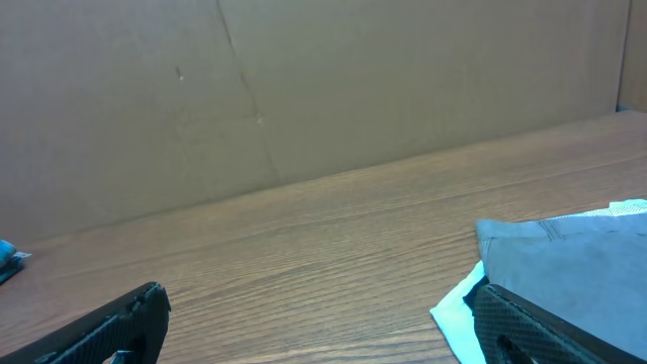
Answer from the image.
1. Compute the distance from the fingertips to the grey cloth at pixel (567,261). I need it in cm. Round it. Just the number.
33
